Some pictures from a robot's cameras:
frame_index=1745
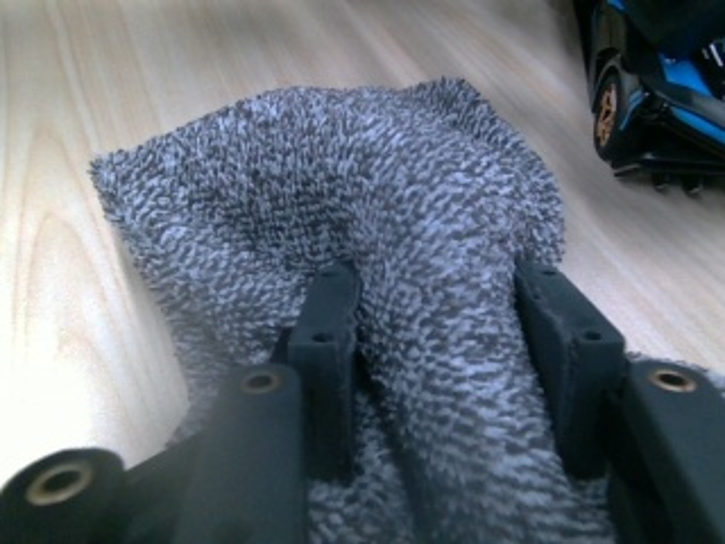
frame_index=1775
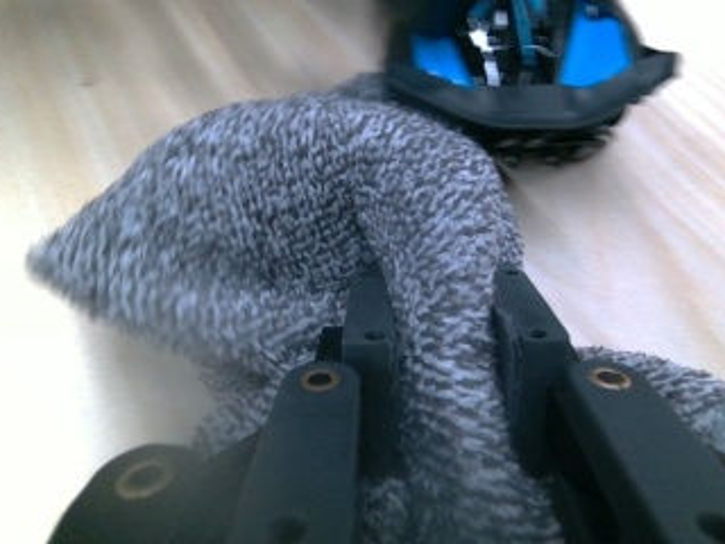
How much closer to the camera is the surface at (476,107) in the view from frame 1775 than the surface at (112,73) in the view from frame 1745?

3.9 inches

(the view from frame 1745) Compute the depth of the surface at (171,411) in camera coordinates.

4.5 inches

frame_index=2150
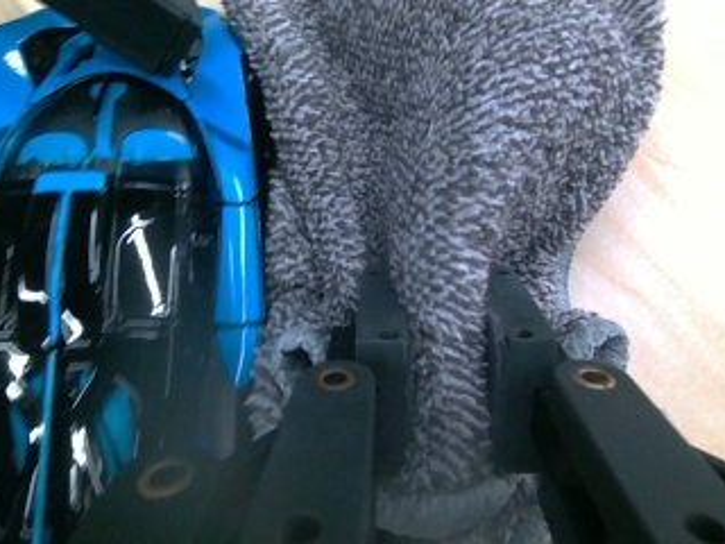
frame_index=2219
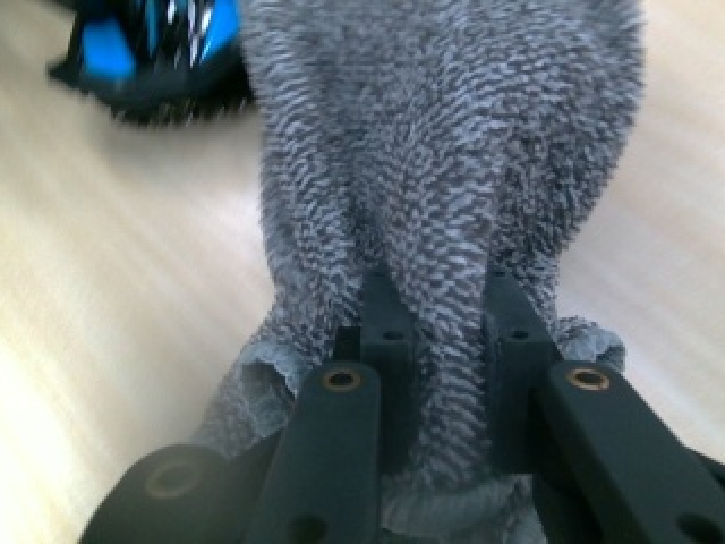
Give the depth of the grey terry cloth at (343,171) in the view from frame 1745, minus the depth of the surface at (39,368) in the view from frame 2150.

0.9 inches

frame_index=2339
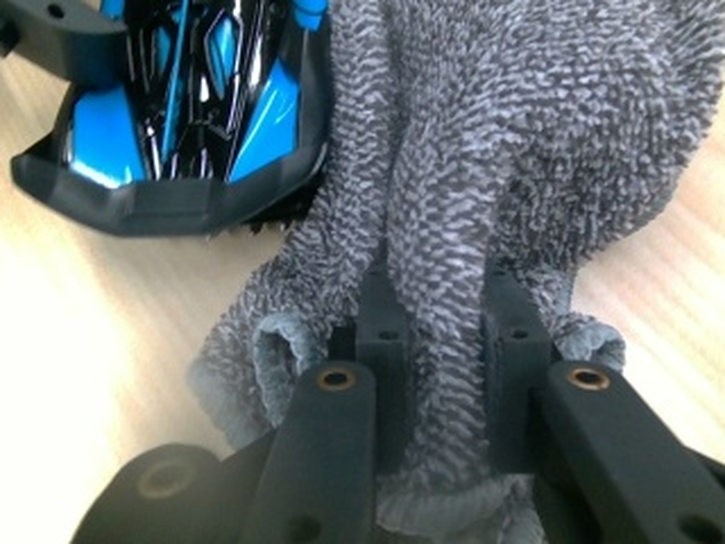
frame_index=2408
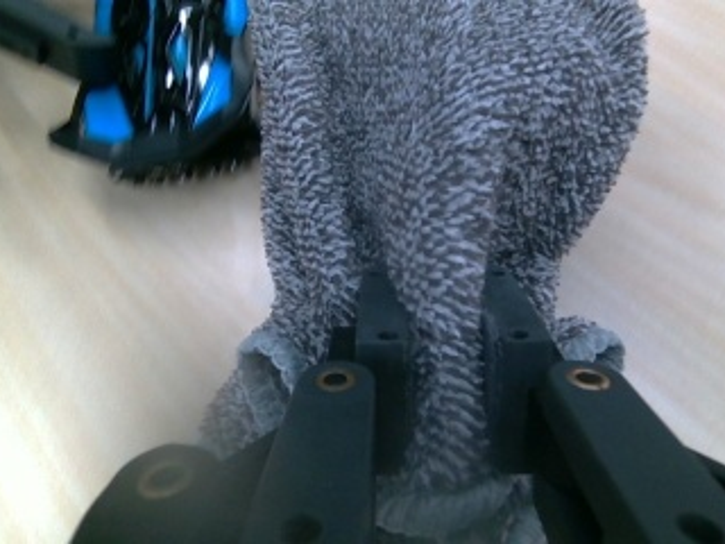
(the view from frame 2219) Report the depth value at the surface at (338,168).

3.6 inches

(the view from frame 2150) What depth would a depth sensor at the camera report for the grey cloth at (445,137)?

3.0 inches

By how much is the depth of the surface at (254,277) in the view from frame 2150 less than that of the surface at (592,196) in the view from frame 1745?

2.4 inches

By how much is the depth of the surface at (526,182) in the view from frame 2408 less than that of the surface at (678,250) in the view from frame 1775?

1.3 inches

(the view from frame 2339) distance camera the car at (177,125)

4.4 inches

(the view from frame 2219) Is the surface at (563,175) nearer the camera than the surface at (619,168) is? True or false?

true

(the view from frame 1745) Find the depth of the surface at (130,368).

5.3 inches

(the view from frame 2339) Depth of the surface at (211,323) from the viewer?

5.0 inches

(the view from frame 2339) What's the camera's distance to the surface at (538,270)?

3.7 inches

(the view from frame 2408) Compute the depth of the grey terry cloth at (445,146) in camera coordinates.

3.2 inches

